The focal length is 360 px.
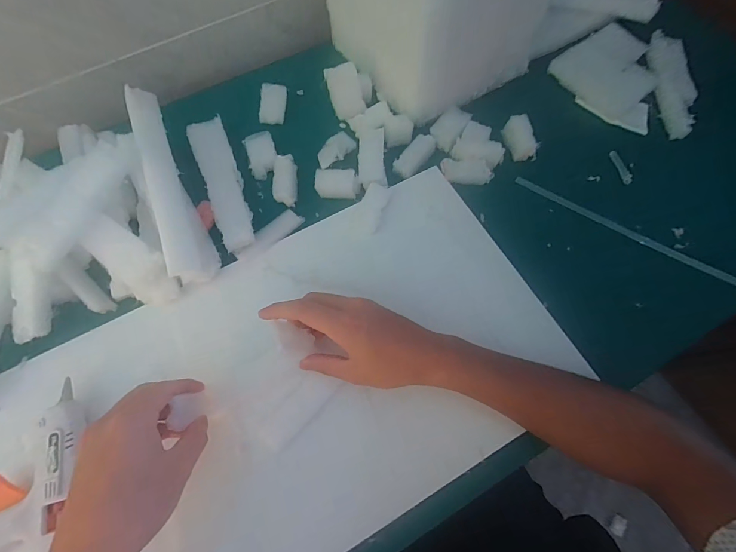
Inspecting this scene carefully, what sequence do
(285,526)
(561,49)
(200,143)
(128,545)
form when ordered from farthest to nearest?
1. (561,49)
2. (200,143)
3. (285,526)
4. (128,545)

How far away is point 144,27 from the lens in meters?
0.457

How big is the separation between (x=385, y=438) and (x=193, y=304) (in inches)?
9.57

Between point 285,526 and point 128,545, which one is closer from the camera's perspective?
point 128,545

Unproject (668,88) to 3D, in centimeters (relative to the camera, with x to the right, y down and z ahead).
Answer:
(41.3, -25.8, 48.9)

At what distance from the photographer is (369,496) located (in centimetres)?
33.0

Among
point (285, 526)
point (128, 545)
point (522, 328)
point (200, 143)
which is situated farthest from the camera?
point (200, 143)

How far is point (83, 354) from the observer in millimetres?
364

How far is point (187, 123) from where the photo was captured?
45.0 cm

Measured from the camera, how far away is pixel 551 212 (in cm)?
44.0

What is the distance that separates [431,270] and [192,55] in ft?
1.507

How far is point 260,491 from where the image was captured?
32.8 centimetres

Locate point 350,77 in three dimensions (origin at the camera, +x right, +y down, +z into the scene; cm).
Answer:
(-2.2, -24.9, 44.8)

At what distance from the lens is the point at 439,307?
39.9 centimetres

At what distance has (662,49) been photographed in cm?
50.8

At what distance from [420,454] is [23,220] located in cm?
43.6

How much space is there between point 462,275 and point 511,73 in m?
0.305

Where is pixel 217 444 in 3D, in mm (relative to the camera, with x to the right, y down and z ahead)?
(-141, 158, 335)

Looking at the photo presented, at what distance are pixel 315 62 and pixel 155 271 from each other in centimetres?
36.4

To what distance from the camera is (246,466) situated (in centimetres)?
33.4

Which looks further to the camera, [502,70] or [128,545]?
[502,70]

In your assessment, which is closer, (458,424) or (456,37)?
(458,424)

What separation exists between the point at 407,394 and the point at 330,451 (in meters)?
0.091
